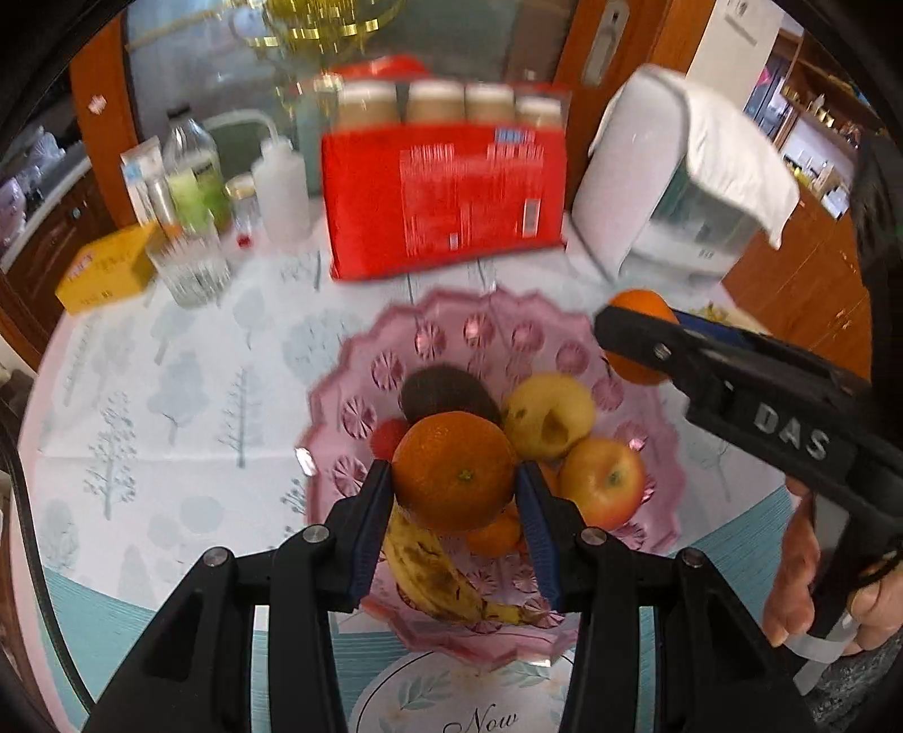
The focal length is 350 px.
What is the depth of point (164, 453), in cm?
22.8
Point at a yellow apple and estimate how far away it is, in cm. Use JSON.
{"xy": [550, 414], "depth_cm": 23.9}
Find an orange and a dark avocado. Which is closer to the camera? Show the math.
Orange: at (454, 471), depth ≈ 11.1 cm
Dark avocado: at (445, 394), depth ≈ 23.0 cm
Depths: 11.1 < 23.0
Answer: orange
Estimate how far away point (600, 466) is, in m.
0.205
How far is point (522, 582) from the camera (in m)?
0.209
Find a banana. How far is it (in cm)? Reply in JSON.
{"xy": [428, 570], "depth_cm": 16.9}
